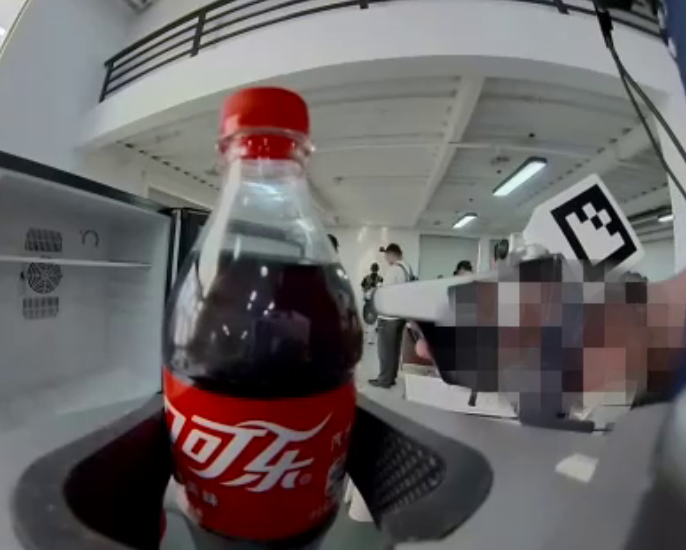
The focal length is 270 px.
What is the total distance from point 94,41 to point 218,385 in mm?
4596

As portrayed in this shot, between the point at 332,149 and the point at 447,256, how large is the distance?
436.1cm

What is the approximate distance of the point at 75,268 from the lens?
0.408 metres

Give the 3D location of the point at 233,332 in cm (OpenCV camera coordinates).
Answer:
(-2.8, 1.6, 6.6)

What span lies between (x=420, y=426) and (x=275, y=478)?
47mm

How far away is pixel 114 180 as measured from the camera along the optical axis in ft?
8.426

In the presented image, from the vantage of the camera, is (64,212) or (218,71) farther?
(218,71)

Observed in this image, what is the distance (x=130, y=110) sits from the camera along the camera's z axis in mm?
1788

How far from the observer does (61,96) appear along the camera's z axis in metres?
1.557

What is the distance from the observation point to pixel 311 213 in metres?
0.090

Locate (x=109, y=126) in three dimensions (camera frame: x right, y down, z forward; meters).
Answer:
(-2.320, -1.598, 1.833)

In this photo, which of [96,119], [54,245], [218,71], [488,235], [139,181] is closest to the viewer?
[54,245]

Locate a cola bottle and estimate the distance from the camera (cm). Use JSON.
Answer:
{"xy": [259, 400], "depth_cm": 6.5}

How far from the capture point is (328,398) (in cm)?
7.7

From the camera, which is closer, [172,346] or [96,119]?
[172,346]

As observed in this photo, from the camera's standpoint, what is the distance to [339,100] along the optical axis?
220.2 centimetres

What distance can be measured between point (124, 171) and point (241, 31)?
8.286 ft

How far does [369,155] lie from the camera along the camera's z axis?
10.652 feet
